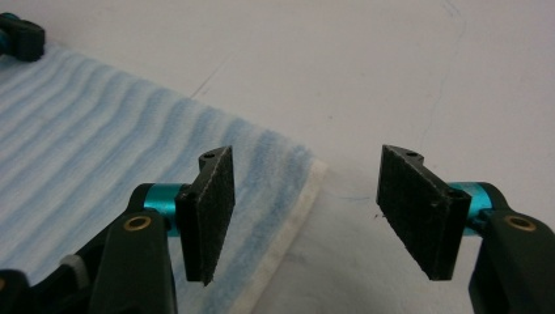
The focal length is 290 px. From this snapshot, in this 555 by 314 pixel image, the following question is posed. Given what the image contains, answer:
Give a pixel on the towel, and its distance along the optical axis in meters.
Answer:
(97, 131), 0.175 meters

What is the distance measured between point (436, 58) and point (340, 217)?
120 mm

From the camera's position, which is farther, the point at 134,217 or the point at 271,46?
the point at 271,46

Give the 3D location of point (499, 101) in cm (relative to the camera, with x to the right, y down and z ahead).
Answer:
(11.9, -3.0, 15.1)

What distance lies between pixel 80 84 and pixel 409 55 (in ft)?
0.739

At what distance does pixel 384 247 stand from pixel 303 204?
0.039 metres

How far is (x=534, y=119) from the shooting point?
143 millimetres

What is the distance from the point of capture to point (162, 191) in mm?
79

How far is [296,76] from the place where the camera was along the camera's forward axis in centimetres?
17.9

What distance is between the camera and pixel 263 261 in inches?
4.82

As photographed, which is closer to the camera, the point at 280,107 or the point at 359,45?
the point at 280,107

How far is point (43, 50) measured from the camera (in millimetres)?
225

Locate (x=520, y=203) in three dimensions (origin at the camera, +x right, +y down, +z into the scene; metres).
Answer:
(0.105, 0.020, 0.122)

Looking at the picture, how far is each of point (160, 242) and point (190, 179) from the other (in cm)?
8.9

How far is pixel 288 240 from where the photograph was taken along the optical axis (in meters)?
0.126

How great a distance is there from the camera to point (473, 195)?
74 mm

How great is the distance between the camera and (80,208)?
0.483 feet

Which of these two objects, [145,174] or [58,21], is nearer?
[145,174]
